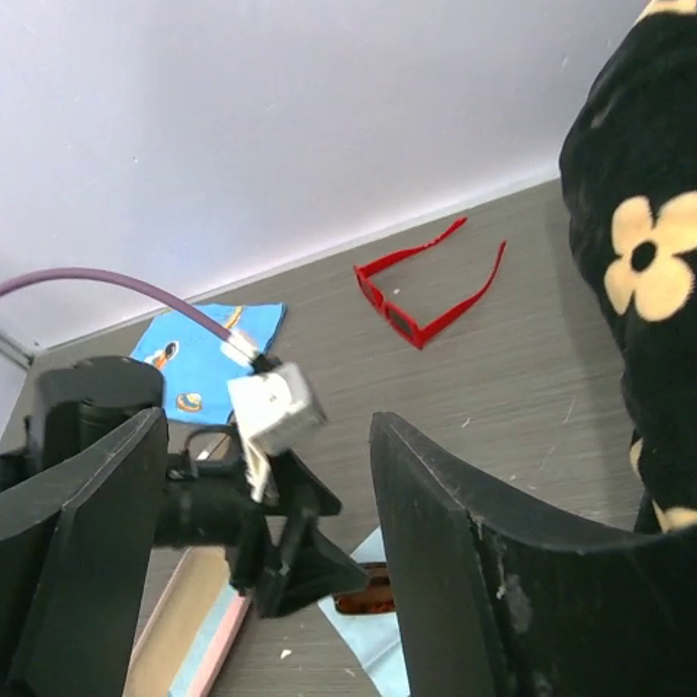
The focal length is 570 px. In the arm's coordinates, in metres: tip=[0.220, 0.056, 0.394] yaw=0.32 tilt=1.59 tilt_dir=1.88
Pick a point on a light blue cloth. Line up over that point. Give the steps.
Light blue cloth: at (372, 638)
Spot straight below the gripper: (538, 693)
Offset right in the image ≈ -0.120 m
Offset up in the image ≈ 0.052 m
Image right, in the arm's axes = (cos(yaw), sin(yaw)) = (cos(0.32), sin(0.32)) = (0.949, 0.315)
Image up, in the arm's axes = (-sin(yaw), cos(yaw)) = (-0.315, 0.949)
Move = offset right × image right + offset up × image up = -0.120 × (0.949, 0.315) + 0.052 × (-0.315, 0.949) = (-0.130, 0.012) m
New position = tip + move = (0.220, 0.056) + (-0.130, 0.012) = (0.090, 0.068) m
Length of the move = √((-0.130)² + 0.012²) = 0.131 m
Already lined up (within 0.02 m)? 0.131 ≥ 0.02, so no
